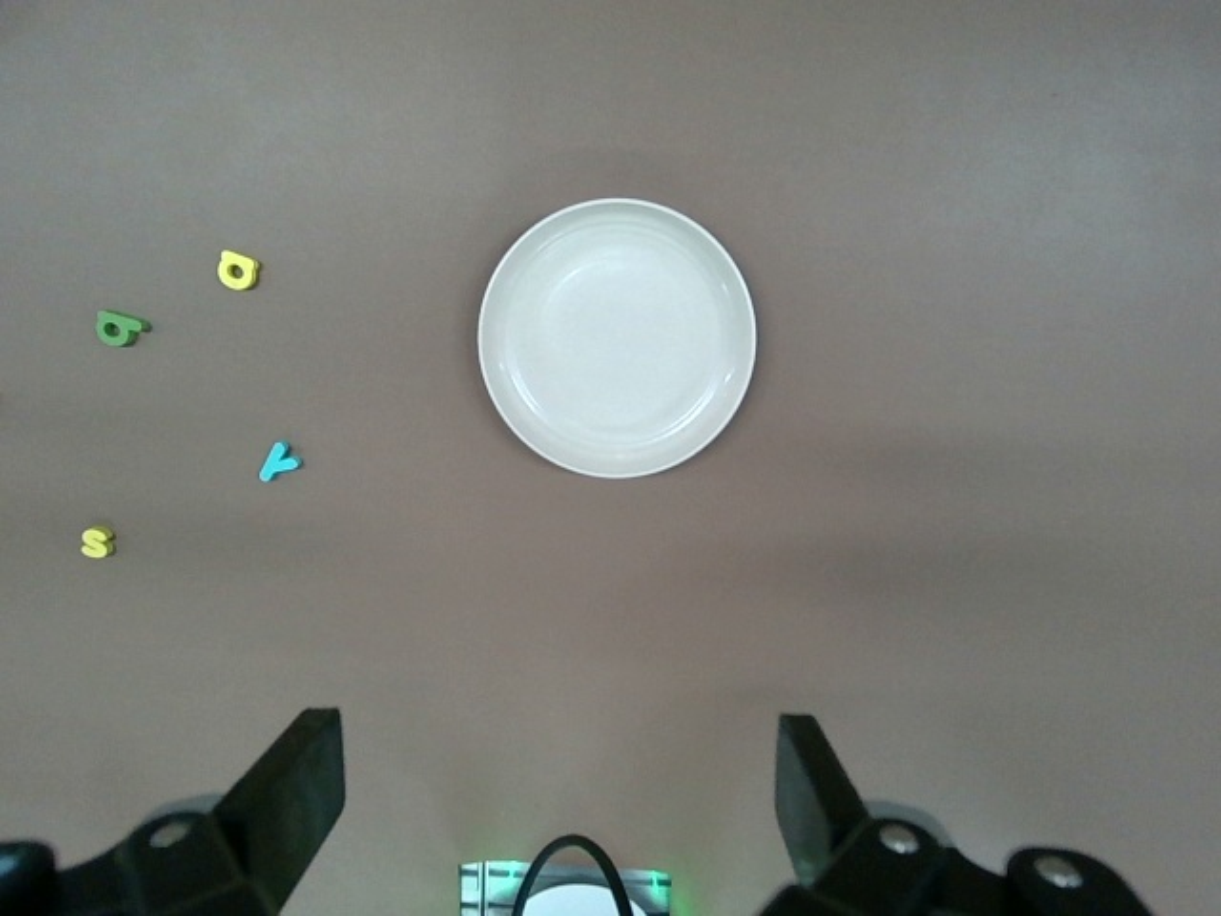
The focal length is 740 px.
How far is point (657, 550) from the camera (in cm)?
59.2
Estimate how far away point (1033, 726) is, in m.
0.628
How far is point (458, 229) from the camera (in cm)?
52.9
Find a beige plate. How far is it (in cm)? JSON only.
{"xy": [617, 338], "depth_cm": 54.4}
